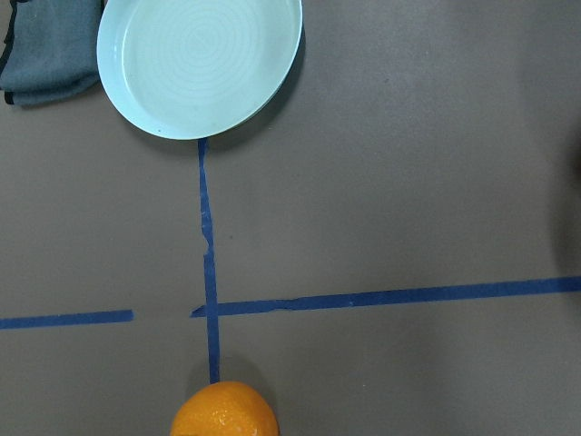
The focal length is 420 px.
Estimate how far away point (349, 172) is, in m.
0.327
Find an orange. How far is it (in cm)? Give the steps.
Position in the image: (227, 408)
Edge pixels: (180, 408), (270, 408)
Size in pixels = 270 − 180 = 90 px
Actual size ≈ 6.4 cm
Depth = focal length × actual size / size in pixels = 420 × 6.4 / 90 = 29.9 cm
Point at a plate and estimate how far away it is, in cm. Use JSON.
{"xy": [191, 67], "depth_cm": 36.6}
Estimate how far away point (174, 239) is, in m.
0.355
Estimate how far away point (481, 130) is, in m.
0.307
